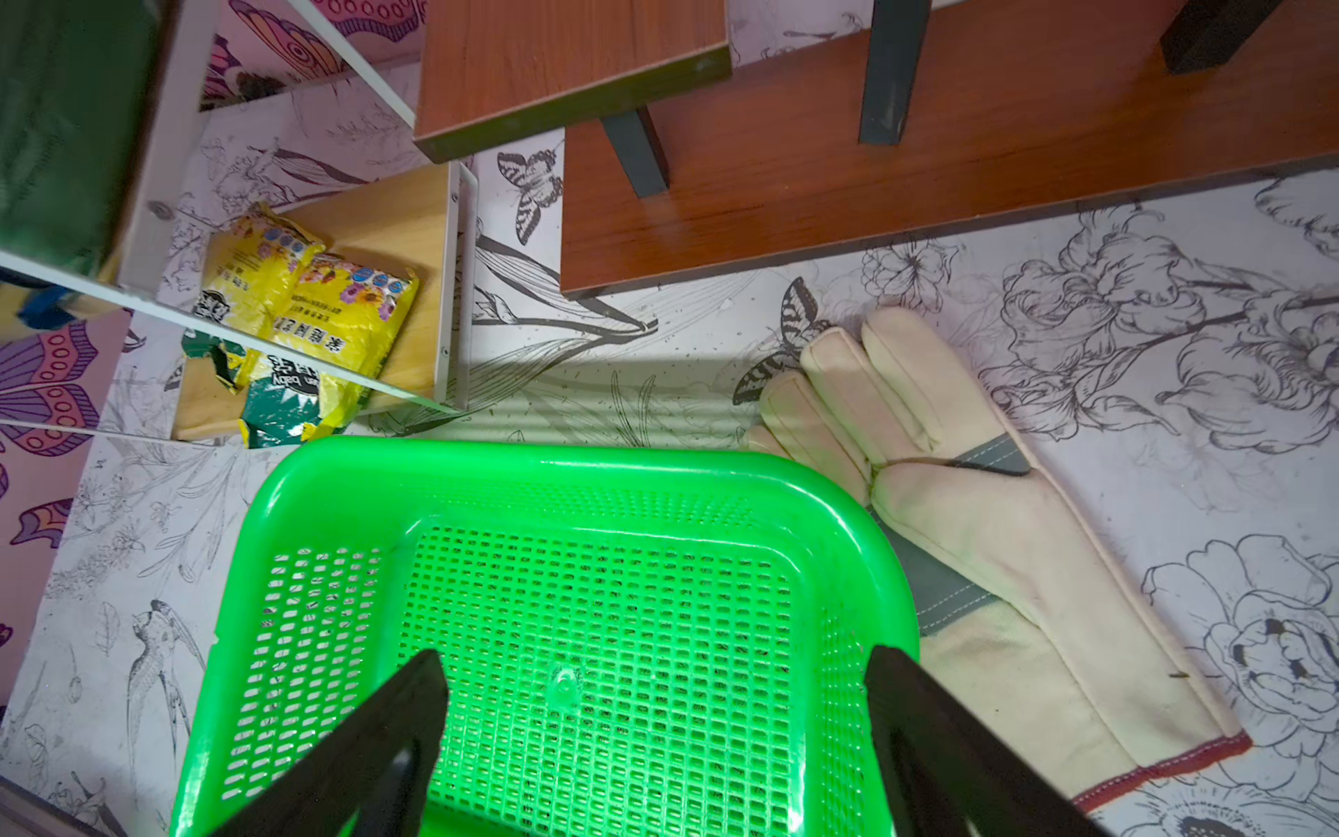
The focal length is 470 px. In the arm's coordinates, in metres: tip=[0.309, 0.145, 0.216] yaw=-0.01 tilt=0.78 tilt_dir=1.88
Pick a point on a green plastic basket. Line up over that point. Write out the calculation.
Green plastic basket: pixel (653, 602)
Going straight down, the gripper lands at: (761, 594)
Gap right in the picture ≈ -0.069 m
Gap up in the picture ≈ -0.007 m
Picture right, in the arm's axes = (cos(yaw), sin(yaw)) = (cos(-0.01), sin(-0.01)) = (1.000, -0.010)
Picture up, in the arm's axes = (-sin(yaw), cos(yaw)) = (0.010, 1.000)
Move = gap right × picture right + gap up × picture up = -0.069 × (1.000, -0.010) + (-0.007) × (0.010, 1.000) = (-0.069, -0.006) m
Target = tip + move = (0.309, 0.145) + (-0.069, -0.006) = (0.240, 0.139) m
Distance to move = √((-0.069)² + (-0.006)²) = 0.069 m
Lined up before moving (within 0.02 m)? 0.069 ≥ 0.02, so no
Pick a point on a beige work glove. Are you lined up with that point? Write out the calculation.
Beige work glove: pixel (1067, 664)
Going straight down, the gripper lands at: (761, 594)
Gap right in the picture ≈ 0.145 m
Gap up in the picture ≈ -0.025 m
Picture right, in the arm's axes = (cos(yaw), sin(yaw)) = (cos(-0.01), sin(-0.01)) = (1.000, -0.010)
Picture up, in the arm's axes = (-sin(yaw), cos(yaw)) = (0.010, 1.000)
Move = gap right × picture right + gap up × picture up = 0.145 × (1.000, -0.010) + (-0.025) × (0.010, 1.000) = (0.145, -0.026) m
Target = tip + move = (0.309, 0.145) + (0.145, -0.026) = (0.454, 0.119) m
Distance to move = √(0.145² + (-0.026)²) = 0.147 m
Lined up (within 0.02 m)? 0.147 ≥ 0.02, so no
